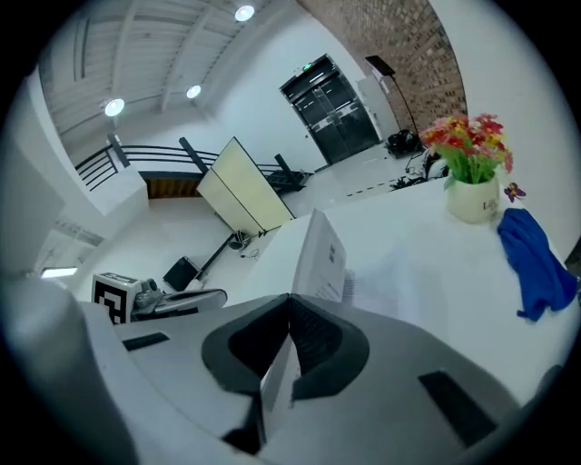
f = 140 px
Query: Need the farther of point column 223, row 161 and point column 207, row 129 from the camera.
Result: point column 207, row 129
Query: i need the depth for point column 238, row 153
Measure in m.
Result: 2.02
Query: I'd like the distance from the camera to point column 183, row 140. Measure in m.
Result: 2.72
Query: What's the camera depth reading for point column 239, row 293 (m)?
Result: 0.42
